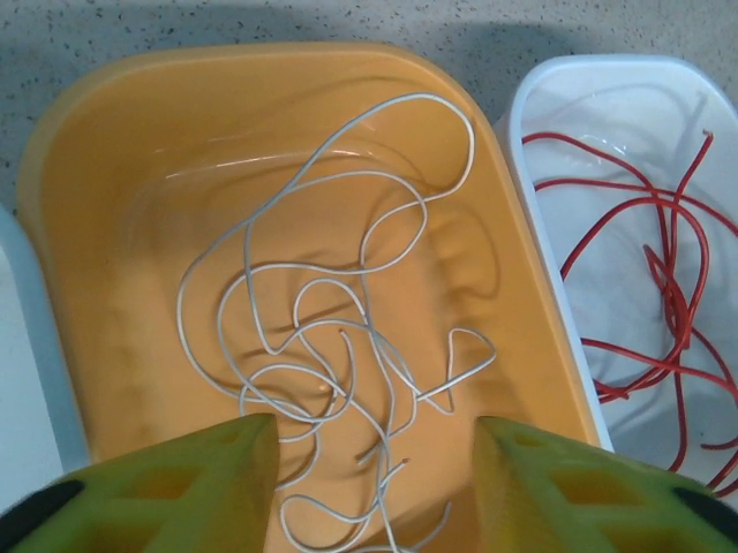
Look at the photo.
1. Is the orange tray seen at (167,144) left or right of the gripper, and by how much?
Left: 0.080 m.
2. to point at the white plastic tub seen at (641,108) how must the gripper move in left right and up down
Right: 0.155 m, then up: 0.042 m.
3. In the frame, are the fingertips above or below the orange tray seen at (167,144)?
Below.
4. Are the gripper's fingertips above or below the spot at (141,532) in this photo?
Above.
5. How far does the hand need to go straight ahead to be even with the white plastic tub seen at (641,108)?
Roughly 0.213 m.
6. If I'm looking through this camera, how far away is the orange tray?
Roughly 0.171 m.
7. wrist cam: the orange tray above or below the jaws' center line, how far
Up: 0.040 m.
